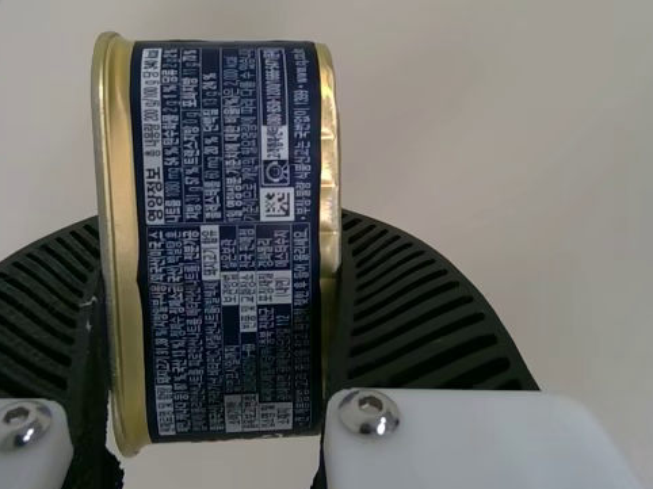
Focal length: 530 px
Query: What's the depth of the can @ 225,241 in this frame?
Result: Approx. 4.1 inches
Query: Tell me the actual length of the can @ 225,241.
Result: Approx. 3.2 inches
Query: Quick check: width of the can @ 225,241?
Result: Approx. 1.9 inches
